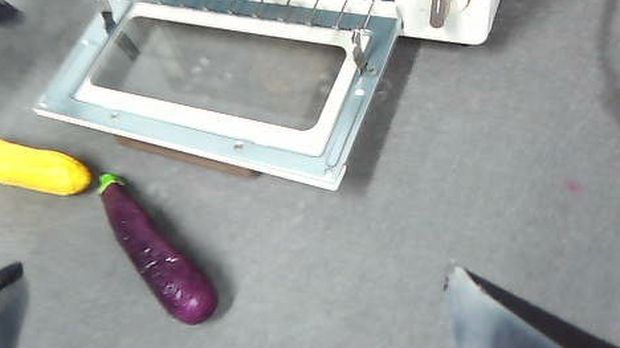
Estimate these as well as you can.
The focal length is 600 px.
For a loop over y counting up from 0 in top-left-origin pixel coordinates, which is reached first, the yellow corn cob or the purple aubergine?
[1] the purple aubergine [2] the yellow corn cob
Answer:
2
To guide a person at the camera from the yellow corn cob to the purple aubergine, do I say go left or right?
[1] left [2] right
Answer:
2
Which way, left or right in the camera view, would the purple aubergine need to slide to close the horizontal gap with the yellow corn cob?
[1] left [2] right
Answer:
1
